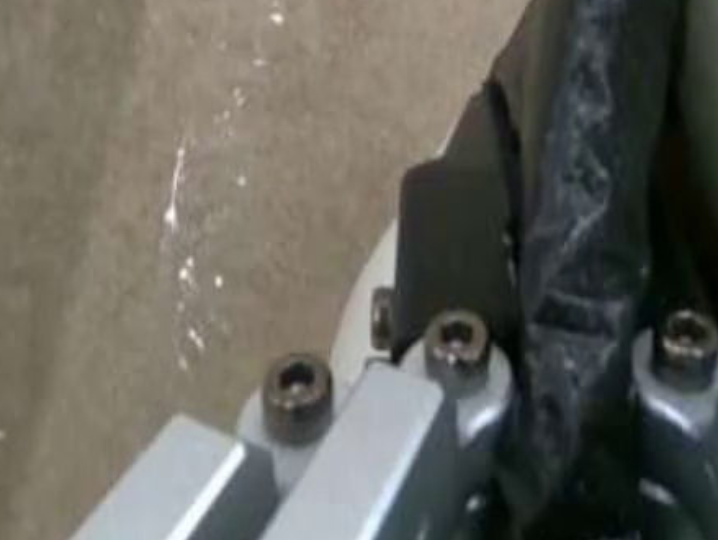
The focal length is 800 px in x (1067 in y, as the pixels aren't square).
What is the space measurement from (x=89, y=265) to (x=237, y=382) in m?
0.108

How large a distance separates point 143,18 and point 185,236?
13.3 centimetres

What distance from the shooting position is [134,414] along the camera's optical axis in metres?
0.498

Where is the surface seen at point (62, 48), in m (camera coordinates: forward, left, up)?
(0.566, 0.202, 0.115)

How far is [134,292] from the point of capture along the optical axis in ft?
1.704

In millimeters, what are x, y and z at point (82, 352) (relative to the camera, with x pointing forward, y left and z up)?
(505, 163, -35)

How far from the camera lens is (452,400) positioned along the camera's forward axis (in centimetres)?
9.8

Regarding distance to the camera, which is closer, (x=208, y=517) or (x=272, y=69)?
(x=208, y=517)

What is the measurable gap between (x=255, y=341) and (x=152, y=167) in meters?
0.114

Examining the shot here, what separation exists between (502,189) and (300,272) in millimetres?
420

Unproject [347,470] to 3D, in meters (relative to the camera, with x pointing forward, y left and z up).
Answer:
(0.082, 0.001, -0.015)

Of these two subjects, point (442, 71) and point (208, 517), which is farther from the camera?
point (442, 71)

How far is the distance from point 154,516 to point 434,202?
0.053m

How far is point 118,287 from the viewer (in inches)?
20.43

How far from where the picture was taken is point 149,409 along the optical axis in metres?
0.499

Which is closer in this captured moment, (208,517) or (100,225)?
(208,517)

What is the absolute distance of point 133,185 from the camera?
54.0 centimetres

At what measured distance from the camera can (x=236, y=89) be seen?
0.568 meters

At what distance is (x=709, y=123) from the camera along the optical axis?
126mm

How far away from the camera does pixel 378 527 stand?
0.253 ft

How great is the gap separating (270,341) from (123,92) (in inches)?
6.61
